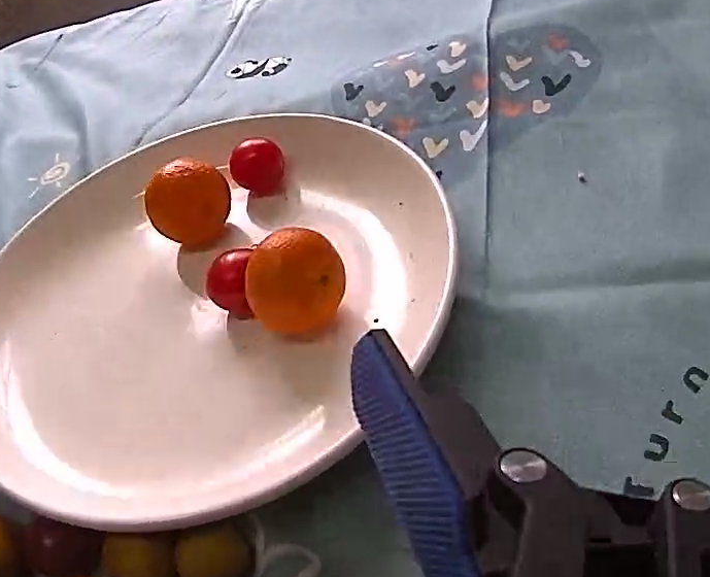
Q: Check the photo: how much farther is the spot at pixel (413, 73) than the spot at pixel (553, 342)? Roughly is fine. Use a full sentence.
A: The camera's distance to the spot at pixel (413, 73) is greater than its distance to the spot at pixel (553, 342) by 121 millimetres.
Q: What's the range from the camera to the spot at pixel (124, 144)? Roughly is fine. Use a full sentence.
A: The spot at pixel (124, 144) appears at a camera distance of 415 millimetres.
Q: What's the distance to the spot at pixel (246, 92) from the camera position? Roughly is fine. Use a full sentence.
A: The spot at pixel (246, 92) appears at a camera distance of 441 millimetres.
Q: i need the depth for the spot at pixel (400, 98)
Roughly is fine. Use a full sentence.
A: Judging by eye, the spot at pixel (400, 98) is 365 millimetres from the camera.
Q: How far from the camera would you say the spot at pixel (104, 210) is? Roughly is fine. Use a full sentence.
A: Relative to the camera, the spot at pixel (104, 210) sits at a depth of 362 millimetres.
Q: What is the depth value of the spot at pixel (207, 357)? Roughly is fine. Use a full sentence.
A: In camera coordinates, the spot at pixel (207, 357) has a depth of 288 millimetres.
